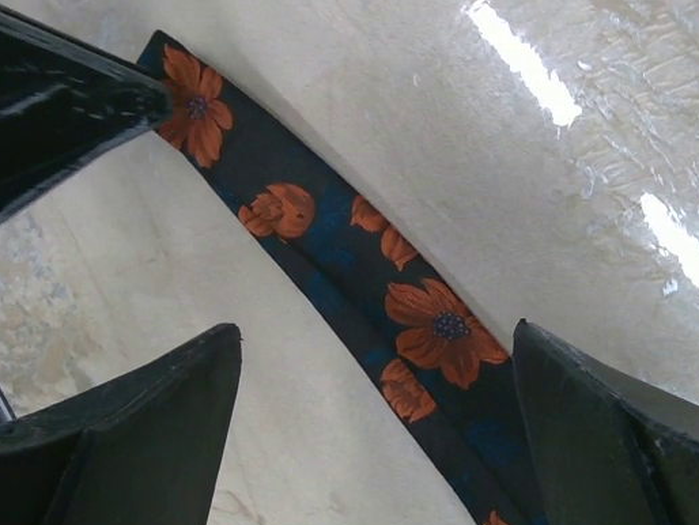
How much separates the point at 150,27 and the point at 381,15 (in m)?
0.110

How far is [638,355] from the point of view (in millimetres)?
167

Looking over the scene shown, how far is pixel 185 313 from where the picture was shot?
0.797 ft

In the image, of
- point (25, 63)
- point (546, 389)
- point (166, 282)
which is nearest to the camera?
point (546, 389)

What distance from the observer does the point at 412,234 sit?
0.197m

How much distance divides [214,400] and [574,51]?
0.500ft

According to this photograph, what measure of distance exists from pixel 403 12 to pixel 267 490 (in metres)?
0.200

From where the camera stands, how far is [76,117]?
16.5 cm

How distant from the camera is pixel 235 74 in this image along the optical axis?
225mm

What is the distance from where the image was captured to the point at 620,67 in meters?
0.165

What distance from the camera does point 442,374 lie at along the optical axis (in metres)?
0.186

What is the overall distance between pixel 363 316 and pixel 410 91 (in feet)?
0.274

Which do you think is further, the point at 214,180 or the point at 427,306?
the point at 214,180

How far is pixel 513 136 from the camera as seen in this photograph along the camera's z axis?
0.180 m

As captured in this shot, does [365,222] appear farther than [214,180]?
No

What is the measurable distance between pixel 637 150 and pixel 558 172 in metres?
0.025

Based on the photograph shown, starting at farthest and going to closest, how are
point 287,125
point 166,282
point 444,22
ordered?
1. point 166,282
2. point 287,125
3. point 444,22

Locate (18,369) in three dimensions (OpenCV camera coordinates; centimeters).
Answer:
(-17.7, 5.7, 29.2)

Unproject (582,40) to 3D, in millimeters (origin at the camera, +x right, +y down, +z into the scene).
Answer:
(76, -72, 169)

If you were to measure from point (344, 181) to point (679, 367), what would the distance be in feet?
0.430

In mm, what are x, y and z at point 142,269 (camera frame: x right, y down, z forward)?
(-96, 4, 252)

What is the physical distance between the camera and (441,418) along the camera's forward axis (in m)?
0.186

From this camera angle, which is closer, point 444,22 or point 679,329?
point 679,329
